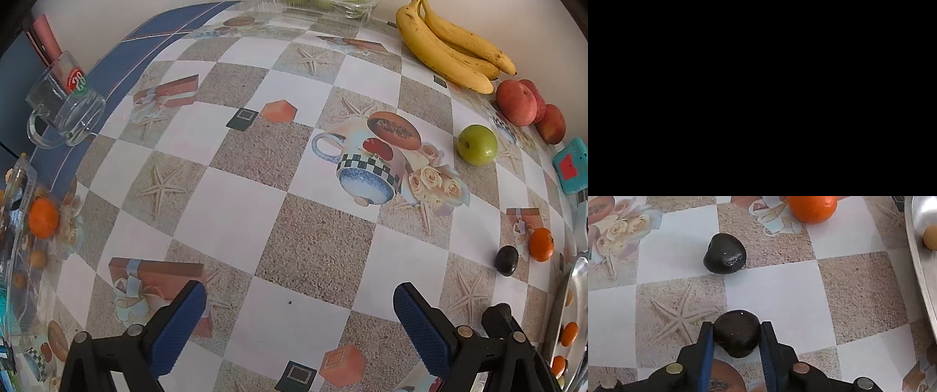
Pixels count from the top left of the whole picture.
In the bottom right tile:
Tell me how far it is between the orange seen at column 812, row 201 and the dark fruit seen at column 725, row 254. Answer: 2.7 inches
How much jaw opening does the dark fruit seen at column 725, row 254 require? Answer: 1.0 inches
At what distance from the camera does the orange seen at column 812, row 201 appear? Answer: 5.2 inches
